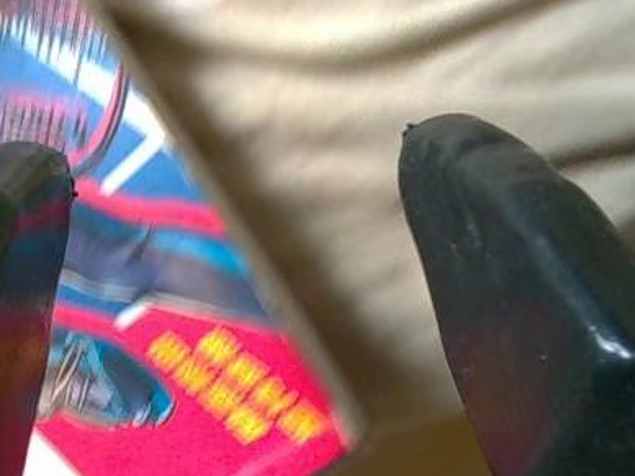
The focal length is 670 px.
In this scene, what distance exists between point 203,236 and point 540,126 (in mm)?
66

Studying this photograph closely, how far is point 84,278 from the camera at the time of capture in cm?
13.3

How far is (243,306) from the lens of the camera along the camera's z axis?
0.416 ft

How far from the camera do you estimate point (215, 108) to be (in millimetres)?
138

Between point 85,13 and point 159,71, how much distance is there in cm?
2.1

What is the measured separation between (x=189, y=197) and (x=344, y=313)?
0.130 feet

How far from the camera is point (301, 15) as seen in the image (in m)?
0.133

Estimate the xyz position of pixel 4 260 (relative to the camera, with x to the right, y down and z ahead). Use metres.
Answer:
(-0.031, 0.002, 0.061)

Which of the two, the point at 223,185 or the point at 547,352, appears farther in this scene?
the point at 223,185

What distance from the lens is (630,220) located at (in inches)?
4.75

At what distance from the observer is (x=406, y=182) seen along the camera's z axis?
11.1 centimetres

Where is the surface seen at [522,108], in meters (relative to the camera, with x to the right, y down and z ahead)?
(0.036, -0.023, 0.121)

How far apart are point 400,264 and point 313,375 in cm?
2.9

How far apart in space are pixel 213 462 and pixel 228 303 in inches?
1.22

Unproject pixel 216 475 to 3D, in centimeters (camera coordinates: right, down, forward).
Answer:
(-2.0, 4.6, 12.5)

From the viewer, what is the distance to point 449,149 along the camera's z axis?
90 mm

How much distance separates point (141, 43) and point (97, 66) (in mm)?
12

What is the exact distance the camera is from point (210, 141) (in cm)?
13.9

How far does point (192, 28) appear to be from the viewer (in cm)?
14.0

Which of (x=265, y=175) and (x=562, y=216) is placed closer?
(x=562, y=216)

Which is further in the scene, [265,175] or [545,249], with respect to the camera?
[265,175]
